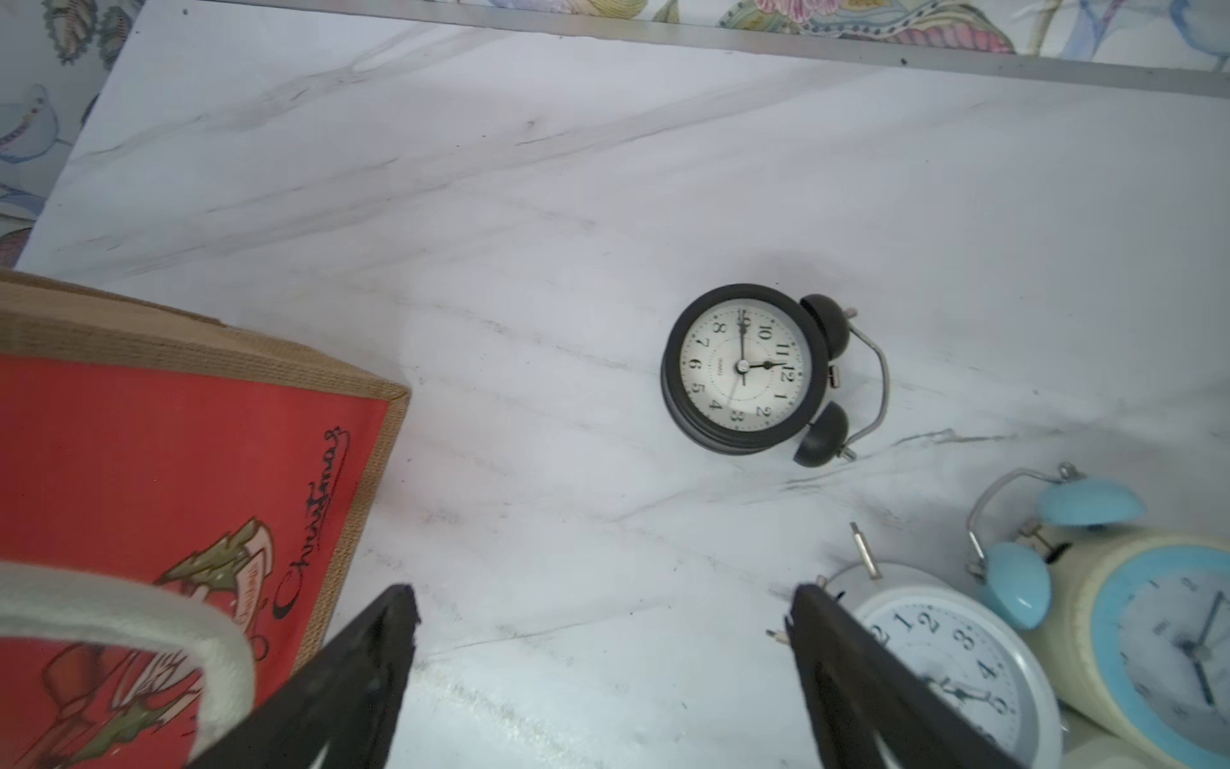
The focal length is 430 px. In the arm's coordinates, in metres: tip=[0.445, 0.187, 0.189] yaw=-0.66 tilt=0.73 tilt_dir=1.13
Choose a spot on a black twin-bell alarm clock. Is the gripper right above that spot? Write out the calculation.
Black twin-bell alarm clock: at (747, 369)
Spot straight below the gripper: (658, 533)
Offset right in the picture ≈ 0.051 m
Offset up in the picture ≈ 0.081 m
Picture right, in the arm's axes = (cos(yaw), sin(yaw)) = (cos(-0.66), sin(-0.66)) = (0.790, -0.613)
Picture up, in the arm's axes = (-sin(yaw), cos(yaw)) = (0.613, 0.790)
Move = offset right × picture right + offset up × picture up = 0.051 × (0.790, -0.613) + 0.081 × (0.613, 0.790) = (0.090, 0.033) m
Goal = tip + move = (0.445, 0.187) + (0.090, 0.033) = (0.535, 0.220) m
Distance to move = √(0.090² + 0.033²) = 0.096 m
Lined up (within 0.02 m)? 0.096 ≥ 0.02, so no
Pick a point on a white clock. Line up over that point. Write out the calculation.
White clock: at (943, 667)
Spot straight below the gripper: (658, 533)
Offset right in the picture ≈ 0.126 m
Offset up in the picture ≈ -0.045 m
Picture right, in the arm's axes = (cos(yaw), sin(yaw)) = (cos(-0.66), sin(-0.66)) = (0.790, -0.613)
Picture up, in the arm's axes = (-sin(yaw), cos(yaw)) = (0.613, 0.790)
Move = offset right × picture right + offset up × picture up = 0.126 × (0.790, -0.613) + (-0.045) × (0.613, 0.790) = (0.072, -0.113) m
Goal = tip + move = (0.445, 0.187) + (0.072, -0.113) = (0.517, 0.074) m
Distance to move = √(0.072² + (-0.113)²) = 0.134 m
Already lined up (within 0.02 m)? 0.134 ≥ 0.02, so no
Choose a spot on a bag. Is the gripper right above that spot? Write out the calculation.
Bag: at (185, 454)
Spot straight below the gripper: (658, 533)
Offset right in the picture ≈ -0.189 m
Offset up in the picture ≈ 0.037 m
Picture right, in the arm's axes = (cos(yaw), sin(yaw)) = (cos(-0.66), sin(-0.66)) = (0.790, -0.613)
Picture up, in the arm's axes = (-sin(yaw), cos(yaw)) = (0.613, 0.790)
Move = offset right × picture right + offset up × picture up = -0.189 × (0.790, -0.613) + 0.037 × (0.613, 0.790) = (-0.127, 0.145) m
Goal = tip + move = (0.445, 0.187) + (-0.127, 0.145) = (0.318, 0.332) m
Distance to move = √((-0.127)² + 0.145²) = 0.193 m
Lined up (within 0.02 m)? 0.193 ≥ 0.02, so no
